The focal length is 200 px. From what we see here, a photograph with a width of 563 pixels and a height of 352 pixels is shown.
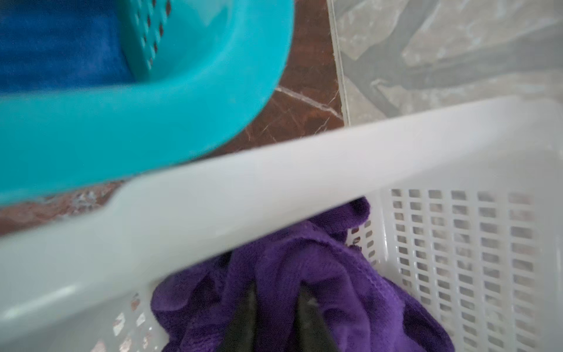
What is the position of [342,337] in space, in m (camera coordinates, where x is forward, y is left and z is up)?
(0.077, -0.027, -0.059)

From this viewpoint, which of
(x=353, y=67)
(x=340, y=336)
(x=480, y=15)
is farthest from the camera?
(x=353, y=67)

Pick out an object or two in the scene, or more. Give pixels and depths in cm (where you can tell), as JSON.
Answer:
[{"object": "blue towel", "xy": [58, 51], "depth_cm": 9.4}, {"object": "crumpled purple towel", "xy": [350, 274]}]

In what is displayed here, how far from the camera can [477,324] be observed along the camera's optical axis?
15.3 cm

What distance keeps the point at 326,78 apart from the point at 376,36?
83 mm

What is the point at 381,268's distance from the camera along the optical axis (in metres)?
0.201

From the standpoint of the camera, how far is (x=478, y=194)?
0.131 m

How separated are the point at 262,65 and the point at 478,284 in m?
0.209

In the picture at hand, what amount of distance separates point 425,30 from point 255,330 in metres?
0.238

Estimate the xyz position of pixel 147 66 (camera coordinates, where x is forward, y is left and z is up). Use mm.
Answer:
(108, 69, 57)

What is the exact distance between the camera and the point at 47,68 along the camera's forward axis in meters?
0.093

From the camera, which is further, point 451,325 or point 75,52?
point 451,325

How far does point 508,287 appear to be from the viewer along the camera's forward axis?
13.5 cm

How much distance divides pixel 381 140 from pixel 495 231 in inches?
5.41

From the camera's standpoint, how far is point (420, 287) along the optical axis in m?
0.180

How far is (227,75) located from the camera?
1.60 inches

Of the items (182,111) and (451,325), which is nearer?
(182,111)

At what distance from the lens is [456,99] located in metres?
0.162
